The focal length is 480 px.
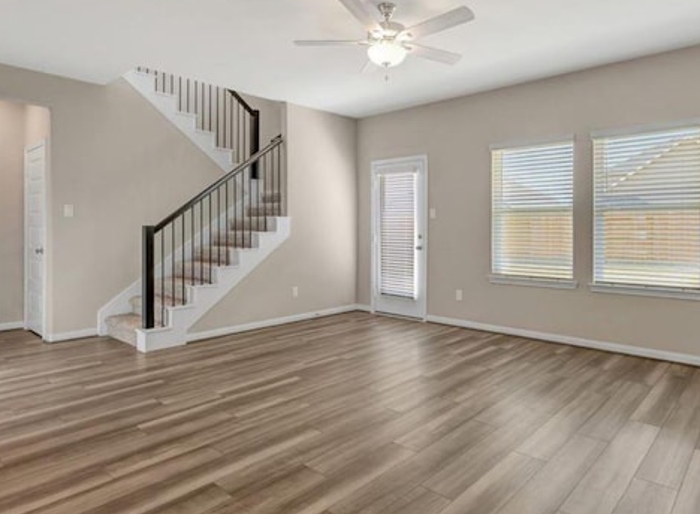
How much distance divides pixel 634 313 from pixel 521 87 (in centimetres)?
262

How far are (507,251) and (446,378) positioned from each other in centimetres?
208

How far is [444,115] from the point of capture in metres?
5.89

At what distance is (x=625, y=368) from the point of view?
13.5ft

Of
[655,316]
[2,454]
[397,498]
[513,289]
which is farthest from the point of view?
[513,289]

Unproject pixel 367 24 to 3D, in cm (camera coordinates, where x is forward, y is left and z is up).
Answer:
(296, -11, 146)

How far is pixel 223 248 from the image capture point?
242 inches

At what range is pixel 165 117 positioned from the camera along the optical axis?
605 centimetres

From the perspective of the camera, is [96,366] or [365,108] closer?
[96,366]

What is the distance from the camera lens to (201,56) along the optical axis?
4445mm

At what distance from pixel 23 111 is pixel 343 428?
18.8 ft

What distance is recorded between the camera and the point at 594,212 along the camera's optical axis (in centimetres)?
468

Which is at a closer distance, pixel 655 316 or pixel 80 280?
pixel 655 316

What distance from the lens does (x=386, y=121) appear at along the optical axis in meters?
6.57

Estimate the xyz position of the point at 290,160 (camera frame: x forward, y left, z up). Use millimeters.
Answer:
(6149, 747, 1240)

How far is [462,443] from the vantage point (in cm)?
278

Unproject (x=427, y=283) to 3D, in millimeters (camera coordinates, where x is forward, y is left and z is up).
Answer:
(6184, -997, -329)

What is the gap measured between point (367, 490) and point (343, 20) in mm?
3197

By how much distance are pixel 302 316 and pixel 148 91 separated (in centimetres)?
338

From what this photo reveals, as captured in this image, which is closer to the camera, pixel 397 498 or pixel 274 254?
pixel 397 498

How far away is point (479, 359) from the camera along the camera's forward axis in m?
4.46

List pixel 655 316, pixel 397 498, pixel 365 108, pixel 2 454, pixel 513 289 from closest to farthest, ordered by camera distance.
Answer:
pixel 397 498
pixel 2 454
pixel 655 316
pixel 513 289
pixel 365 108

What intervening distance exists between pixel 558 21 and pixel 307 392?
3410mm
